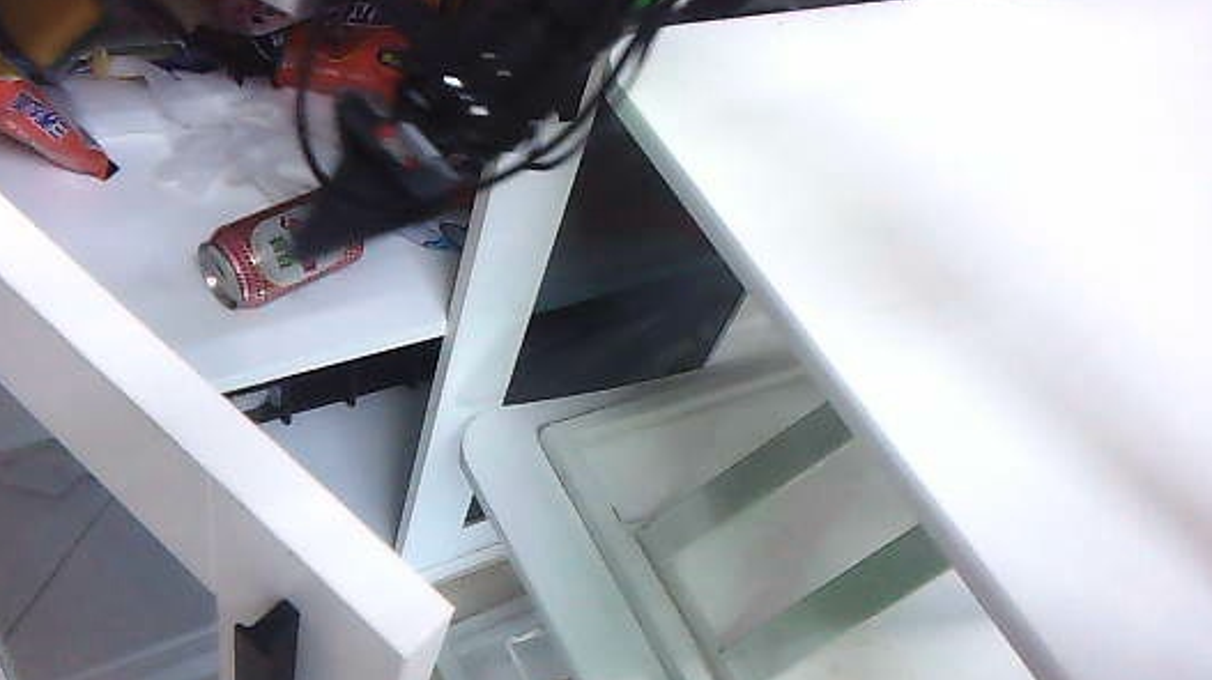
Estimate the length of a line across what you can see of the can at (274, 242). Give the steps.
Physical span ~ 6.2 cm
Endpoints: (260, 211), (295, 289)
Span in pixels = sqrt((295 - 260)**2 + (289 - 211)**2) = 85 px
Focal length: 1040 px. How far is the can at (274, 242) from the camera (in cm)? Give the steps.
Distance = focal length * physical span / span in pixels = 1040 * 6.2 / 85 = 75.9 cm
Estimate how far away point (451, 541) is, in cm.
113.9
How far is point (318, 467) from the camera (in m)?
1.18
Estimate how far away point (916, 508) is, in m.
0.46
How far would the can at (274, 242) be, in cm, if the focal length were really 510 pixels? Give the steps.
Distance = focal length * physical span / span in pixels = 510 * 6.2 / 85 = 37.2 cm
